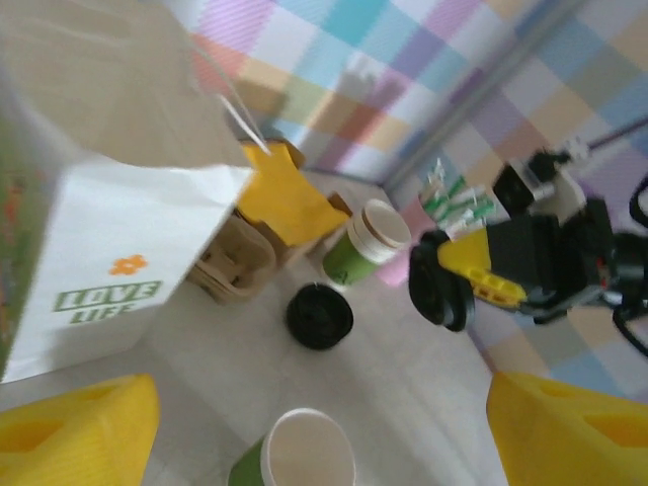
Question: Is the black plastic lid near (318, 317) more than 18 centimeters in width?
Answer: no

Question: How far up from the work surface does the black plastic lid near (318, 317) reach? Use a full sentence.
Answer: In this pose, the height of the black plastic lid near (318, 317) is 4.8 centimeters.

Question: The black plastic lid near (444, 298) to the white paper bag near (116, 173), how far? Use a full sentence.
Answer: As the crow flies, the black plastic lid near (444, 298) to the white paper bag near (116, 173) is 23.3 centimeters.

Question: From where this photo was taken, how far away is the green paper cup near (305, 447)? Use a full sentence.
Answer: From the lens, the green paper cup near (305, 447) is about 38.3 centimeters away.

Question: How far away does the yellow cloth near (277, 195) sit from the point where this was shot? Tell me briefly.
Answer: The yellow cloth near (277, 195) sits 66.4 centimeters from the camera.

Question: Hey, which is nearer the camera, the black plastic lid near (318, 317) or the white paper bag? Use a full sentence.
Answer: Looking at the black plastic lid near (318, 317) and the white paper bag, the camera sits closer to the white paper bag.

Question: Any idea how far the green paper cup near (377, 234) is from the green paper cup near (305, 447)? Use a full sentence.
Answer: The straight-line distance between the green paper cup near (377, 234) and the green paper cup near (305, 447) is 29.6 centimeters.

